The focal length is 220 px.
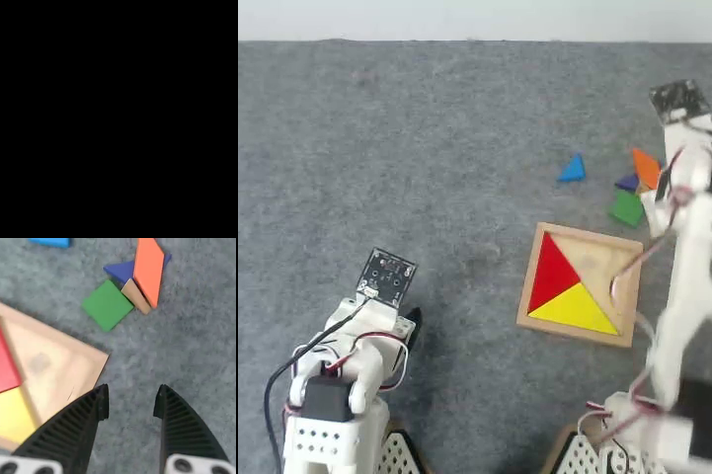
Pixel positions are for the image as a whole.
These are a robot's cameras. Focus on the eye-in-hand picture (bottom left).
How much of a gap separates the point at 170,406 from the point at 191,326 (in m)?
0.147

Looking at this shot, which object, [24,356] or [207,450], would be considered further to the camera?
[24,356]

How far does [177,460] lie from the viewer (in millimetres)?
73

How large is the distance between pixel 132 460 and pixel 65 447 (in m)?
0.179

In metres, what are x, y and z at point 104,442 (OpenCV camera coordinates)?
(-0.014, 0.090, 0.233)

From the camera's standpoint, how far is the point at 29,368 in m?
0.215

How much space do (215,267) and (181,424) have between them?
0.649ft

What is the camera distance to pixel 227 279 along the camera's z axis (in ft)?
0.769

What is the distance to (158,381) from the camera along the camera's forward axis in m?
0.233

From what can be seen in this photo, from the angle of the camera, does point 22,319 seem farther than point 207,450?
Yes

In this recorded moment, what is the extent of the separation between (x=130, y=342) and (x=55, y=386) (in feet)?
0.284

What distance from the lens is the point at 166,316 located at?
0.747ft

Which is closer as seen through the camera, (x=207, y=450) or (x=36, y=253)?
(x=207, y=450)

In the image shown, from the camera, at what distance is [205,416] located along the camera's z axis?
0.804 feet

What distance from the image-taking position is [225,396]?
0.245 m

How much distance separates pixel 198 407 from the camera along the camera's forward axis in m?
0.242

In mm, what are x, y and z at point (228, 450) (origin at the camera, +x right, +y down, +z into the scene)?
(127, 109, 253)
